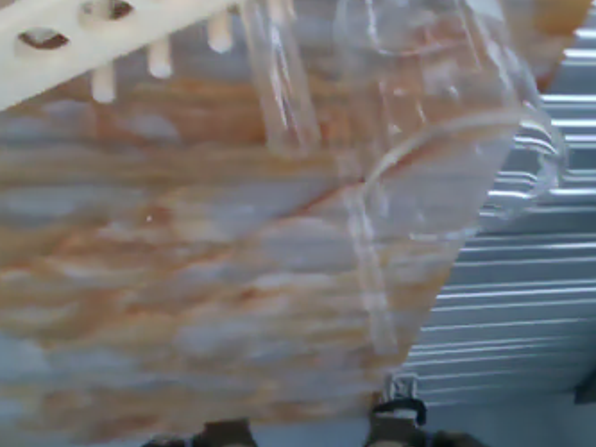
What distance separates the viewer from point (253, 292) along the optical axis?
2.183 ft

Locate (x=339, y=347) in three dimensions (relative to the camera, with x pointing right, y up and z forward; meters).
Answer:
(0.040, -0.120, 0.782)

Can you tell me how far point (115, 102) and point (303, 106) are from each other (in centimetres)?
10.9

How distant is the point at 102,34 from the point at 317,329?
1.561 feet

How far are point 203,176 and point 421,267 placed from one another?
229 mm

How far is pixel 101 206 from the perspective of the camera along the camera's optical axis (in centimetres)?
53.8

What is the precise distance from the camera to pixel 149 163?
1.672 feet

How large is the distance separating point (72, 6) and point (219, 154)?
8.66 inches

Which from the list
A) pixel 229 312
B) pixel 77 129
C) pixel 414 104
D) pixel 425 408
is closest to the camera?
pixel 414 104

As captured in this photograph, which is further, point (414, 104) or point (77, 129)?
point (77, 129)

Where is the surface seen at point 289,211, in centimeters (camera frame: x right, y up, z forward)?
(-0.6, 0.8, 57.6)

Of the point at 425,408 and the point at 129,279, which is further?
the point at 425,408

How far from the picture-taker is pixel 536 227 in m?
0.646

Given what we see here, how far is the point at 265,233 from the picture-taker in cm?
59.6

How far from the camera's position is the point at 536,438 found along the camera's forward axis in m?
1.044

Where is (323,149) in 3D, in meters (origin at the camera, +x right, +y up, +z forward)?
(0.016, 0.048, 0.521)

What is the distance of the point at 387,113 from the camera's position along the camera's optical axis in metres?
0.352

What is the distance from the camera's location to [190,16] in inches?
12.04

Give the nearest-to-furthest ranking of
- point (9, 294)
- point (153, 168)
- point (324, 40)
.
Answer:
1. point (324, 40)
2. point (153, 168)
3. point (9, 294)

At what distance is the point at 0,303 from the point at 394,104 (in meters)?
0.396

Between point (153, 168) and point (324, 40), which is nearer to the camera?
point (324, 40)

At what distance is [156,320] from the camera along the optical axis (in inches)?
26.84

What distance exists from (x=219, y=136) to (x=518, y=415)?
27.46 inches
